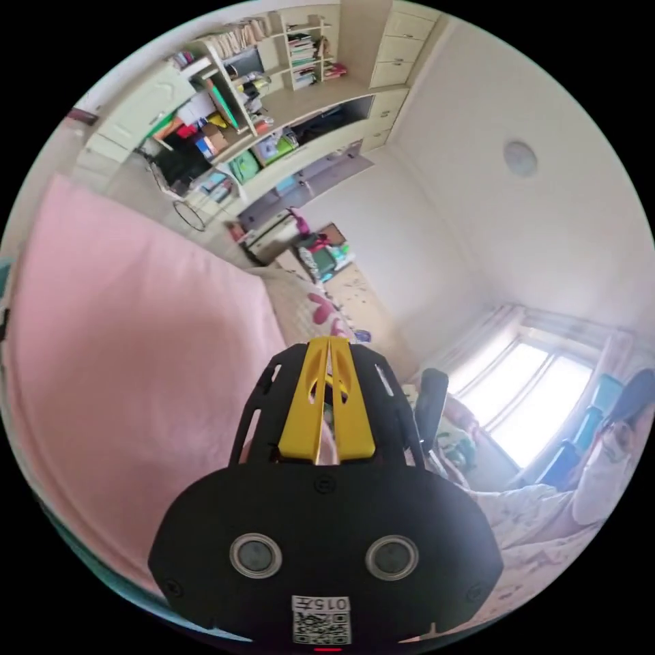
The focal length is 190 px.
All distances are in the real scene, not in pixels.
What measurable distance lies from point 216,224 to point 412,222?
10.930 feet

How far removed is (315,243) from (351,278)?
0.912m

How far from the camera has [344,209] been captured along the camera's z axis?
3.005 m

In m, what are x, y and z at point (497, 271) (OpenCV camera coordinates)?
(3.120, -1.189, 2.671)

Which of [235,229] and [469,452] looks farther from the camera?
[235,229]

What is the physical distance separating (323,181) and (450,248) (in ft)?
9.131

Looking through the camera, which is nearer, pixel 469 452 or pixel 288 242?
pixel 469 452

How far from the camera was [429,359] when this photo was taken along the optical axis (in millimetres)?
3523

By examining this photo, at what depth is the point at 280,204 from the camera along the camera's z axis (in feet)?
9.564

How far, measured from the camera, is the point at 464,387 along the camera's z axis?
2711 mm

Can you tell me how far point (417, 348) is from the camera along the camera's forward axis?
142.11 inches

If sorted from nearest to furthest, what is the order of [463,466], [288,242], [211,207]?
[463,466]
[211,207]
[288,242]

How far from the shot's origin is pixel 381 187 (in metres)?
2.901

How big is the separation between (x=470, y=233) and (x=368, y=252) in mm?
2077

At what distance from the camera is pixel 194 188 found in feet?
4.781

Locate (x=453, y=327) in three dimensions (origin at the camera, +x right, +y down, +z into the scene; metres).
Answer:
(2.515, -0.139, 3.501)

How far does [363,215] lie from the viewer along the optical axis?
3046 mm

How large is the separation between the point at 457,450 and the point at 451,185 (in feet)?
13.089

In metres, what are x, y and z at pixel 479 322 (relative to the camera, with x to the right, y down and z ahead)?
(2.953, -0.243, 3.142)

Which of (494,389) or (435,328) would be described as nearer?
(494,389)

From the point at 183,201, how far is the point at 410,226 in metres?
3.604

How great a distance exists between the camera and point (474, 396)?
2.471 meters

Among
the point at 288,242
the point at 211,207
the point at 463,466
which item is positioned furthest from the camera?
the point at 288,242
